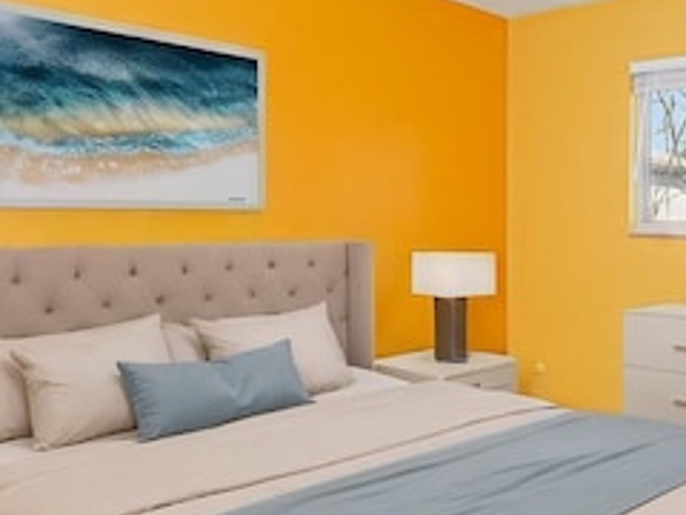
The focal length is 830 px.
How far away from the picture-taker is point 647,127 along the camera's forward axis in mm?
4364

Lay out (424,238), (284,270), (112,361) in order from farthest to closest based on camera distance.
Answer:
(424,238), (284,270), (112,361)

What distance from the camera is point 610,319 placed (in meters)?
4.54

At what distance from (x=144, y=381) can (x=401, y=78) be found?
89.1 inches

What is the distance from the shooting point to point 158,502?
2179 mm

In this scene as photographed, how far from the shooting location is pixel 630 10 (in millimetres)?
4367

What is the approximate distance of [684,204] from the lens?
13.8 feet

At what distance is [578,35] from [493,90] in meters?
0.62

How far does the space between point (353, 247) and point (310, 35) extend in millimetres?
1034

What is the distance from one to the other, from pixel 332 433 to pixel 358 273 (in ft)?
4.80

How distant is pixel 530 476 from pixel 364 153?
7.89 ft

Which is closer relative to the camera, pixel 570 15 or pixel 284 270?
pixel 284 270

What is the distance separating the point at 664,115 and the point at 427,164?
1.34m

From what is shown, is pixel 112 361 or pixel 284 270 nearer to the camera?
pixel 112 361

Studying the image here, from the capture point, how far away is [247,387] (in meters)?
3.06

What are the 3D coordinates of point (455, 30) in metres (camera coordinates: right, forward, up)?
(0.67, 4.73, 1.32)

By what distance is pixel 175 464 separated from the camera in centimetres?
247

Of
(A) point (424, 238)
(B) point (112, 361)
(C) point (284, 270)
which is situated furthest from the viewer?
(A) point (424, 238)

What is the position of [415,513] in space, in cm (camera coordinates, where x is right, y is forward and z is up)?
(19, 202, -61)

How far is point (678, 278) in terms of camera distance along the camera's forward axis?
165 inches

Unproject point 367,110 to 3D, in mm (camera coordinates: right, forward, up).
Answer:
(156, 4324, 762)

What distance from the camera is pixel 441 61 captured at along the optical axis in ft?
15.3

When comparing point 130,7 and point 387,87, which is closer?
point 130,7
